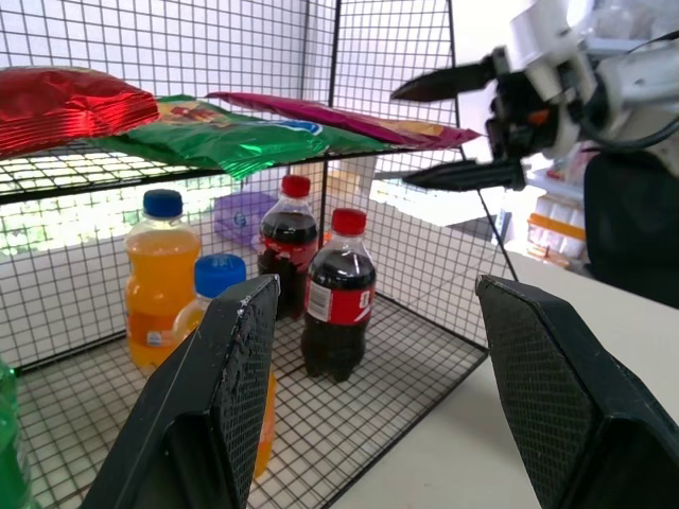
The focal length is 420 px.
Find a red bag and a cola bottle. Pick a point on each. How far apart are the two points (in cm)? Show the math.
Red bag: pixel (53, 106), depth ~ 14.0 cm
Cola bottle: pixel (341, 281), depth ~ 33.2 cm
Gap in the image plane ~ 12.1 cm
Depth gap = 33.2 - 14.0 = 19.2 cm
Distance = sqrt(gap in the image plane**2 + depth gap**2) = sqrt(12.1**2 + 19.2**2) = 22.7 cm
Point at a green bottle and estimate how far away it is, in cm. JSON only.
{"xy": [19, 483], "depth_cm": 20.1}
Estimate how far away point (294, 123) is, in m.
0.225
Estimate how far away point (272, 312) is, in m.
0.098
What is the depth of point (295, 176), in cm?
39.3
